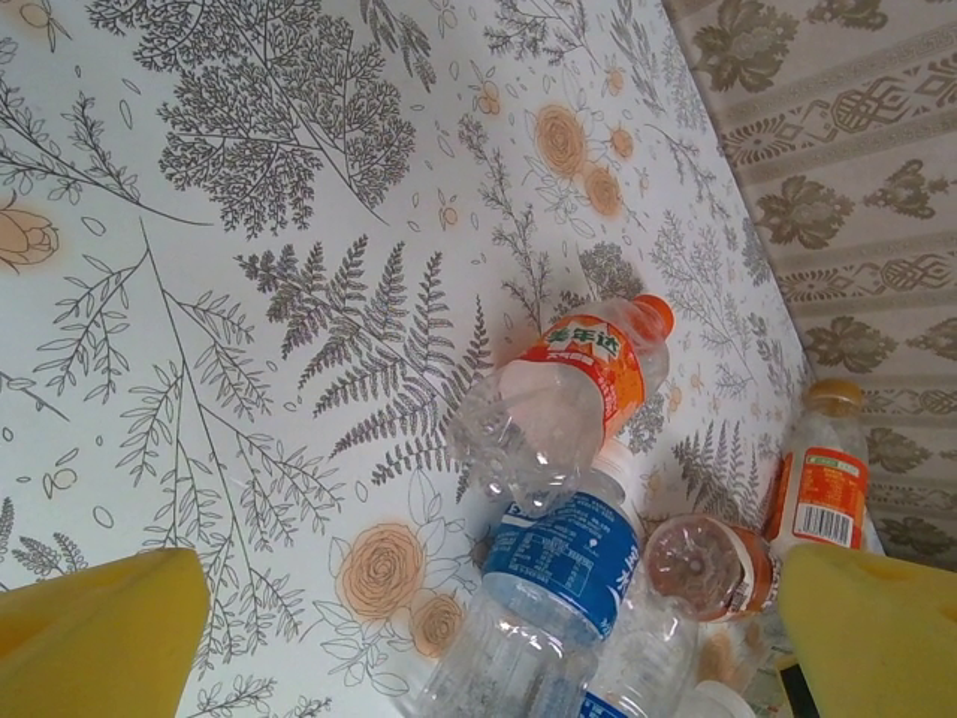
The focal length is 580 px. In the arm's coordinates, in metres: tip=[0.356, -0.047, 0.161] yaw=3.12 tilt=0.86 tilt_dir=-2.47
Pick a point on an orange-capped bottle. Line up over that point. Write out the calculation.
Orange-capped bottle: at (561, 397)
Spot straight below the gripper: (216, 477)
Error right in the image ≈ 0.113 m
Error up in the image ≈ 0.026 m
Image right, in the arm's axes = (cos(yaw), sin(yaw)) = (cos(3.12), sin(3.12)) = (-1.000, 0.022)
Image up, in the arm's axes = (-sin(yaw), cos(yaw)) = (-0.022, -1.000)
Move = error right × image right + error up × image up = 0.113 × (-1.000, 0.022) + 0.026 × (-0.022, -1.000) = (-0.114, -0.024) m
Goal = tip + move = (0.356, -0.047) + (-0.114, -0.024) = (0.242, -0.071) m
Length of the move = √((-0.114)² + (-0.024)²) = 0.116 m
Lined up already (within 0.02 m)? 0.116 ≥ 0.02, so no
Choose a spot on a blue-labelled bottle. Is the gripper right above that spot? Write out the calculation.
Blue-labelled bottle: at (552, 576)
Spot straight below the gripper: (216, 477)
Error right in the image ≈ 0.111 m
Error up in the image ≈ -0.046 m
Image right, in the arm's axes = (cos(yaw), sin(yaw)) = (cos(3.12), sin(3.12)) = (-1.000, 0.022)
Image up, in the arm's axes = (-sin(yaw), cos(yaw)) = (-0.022, -1.000)
Move = error right × image right + error up × image up = 0.111 × (-1.000, 0.022) + (-0.046) × (-0.022, -1.000) = (-0.110, 0.048) m
Goal = tip + move = (0.356, -0.047) + (-0.110, 0.048) = (0.246, 0.001) m
Length of the move = √((-0.110)² + 0.048²) = 0.120 m
Lined up (within 0.02 m)? 0.120 ≥ 0.02, so no
